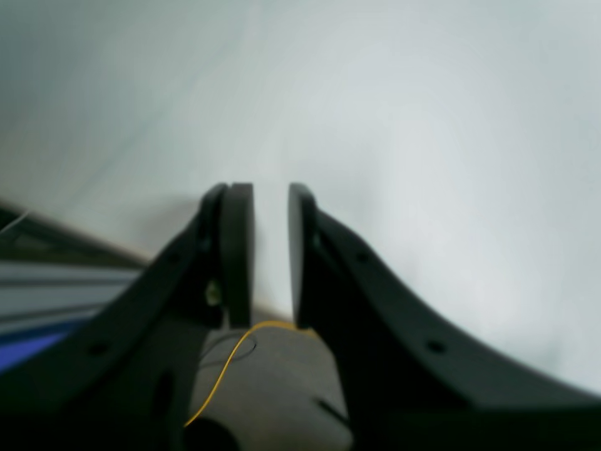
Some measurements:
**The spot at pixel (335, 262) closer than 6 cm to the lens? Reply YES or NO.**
NO.

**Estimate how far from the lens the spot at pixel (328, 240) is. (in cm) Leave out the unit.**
9.1

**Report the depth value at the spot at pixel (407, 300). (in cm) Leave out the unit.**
7.1

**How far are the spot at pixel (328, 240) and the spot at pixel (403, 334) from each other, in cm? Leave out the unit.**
3.5

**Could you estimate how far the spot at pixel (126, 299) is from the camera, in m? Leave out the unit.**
0.067

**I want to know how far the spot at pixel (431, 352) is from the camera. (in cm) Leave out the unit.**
5.8

